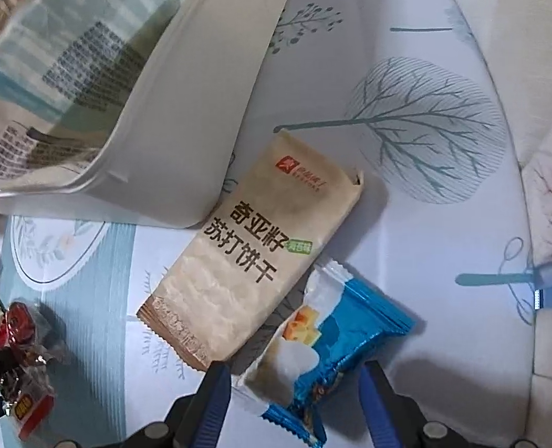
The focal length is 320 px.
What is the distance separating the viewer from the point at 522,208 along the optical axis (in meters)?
0.131

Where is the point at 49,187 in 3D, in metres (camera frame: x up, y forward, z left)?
(0.019, 0.107, 0.092)

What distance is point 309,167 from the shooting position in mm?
157

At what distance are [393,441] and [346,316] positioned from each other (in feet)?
0.210

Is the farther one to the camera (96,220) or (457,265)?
(96,220)

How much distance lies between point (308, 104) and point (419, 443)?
179mm

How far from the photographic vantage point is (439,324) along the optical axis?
13.0 centimetres

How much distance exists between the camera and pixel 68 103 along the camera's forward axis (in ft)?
0.318

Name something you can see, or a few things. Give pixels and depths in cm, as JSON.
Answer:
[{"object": "white basket", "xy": [209, 97], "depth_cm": 14.2}, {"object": "beige cracker pack", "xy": [251, 249], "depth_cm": 14.7}]

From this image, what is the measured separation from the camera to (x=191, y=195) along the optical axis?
0.483ft

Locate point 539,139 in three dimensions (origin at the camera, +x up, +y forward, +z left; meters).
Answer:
(0.046, 0.108, -0.118)

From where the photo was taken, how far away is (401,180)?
15.6cm

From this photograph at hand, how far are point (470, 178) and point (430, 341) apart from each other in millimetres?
86

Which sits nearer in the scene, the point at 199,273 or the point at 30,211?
the point at 199,273

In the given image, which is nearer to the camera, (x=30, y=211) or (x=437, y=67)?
(x=437, y=67)

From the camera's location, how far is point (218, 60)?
14.2 centimetres

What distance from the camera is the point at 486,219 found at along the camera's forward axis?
0.448 feet

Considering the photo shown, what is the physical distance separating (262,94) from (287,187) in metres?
0.082
